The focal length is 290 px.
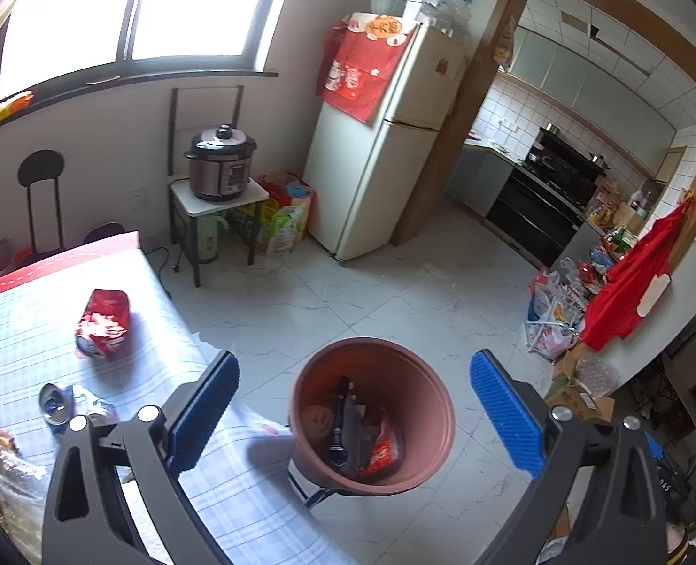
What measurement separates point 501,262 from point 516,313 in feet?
2.217

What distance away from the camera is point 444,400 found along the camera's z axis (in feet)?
1.413

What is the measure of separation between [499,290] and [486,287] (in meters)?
0.149

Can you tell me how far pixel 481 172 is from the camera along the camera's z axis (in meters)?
2.650

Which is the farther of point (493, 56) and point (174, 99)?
point (493, 56)

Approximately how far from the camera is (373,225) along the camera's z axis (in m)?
1.652

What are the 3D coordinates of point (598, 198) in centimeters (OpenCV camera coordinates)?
(266.3, -87.6, 211.1)

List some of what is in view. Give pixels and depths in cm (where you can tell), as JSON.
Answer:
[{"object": "terracotta-coloured round plastic bin", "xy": [372, 416], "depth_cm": 56.5}, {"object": "bench", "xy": [243, 484], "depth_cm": 21.6}, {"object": "crumpled red foil snack bag", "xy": [104, 324]}, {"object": "crushed silver-and-blue drink can", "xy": [57, 401]}]

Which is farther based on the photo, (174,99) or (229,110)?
(229,110)

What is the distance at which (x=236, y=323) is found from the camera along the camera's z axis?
121.3 centimetres

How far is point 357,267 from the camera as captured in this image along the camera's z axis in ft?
5.675

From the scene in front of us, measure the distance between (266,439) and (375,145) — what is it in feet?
4.130

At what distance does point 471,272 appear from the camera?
6.837 ft

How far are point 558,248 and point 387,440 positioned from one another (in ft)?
9.394

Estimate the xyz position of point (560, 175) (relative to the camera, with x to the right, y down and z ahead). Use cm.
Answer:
(227.2, -113.8, 233.1)

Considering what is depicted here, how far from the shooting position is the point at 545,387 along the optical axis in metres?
1.441

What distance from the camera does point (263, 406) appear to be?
3.257 feet

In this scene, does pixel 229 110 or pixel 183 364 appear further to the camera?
pixel 229 110
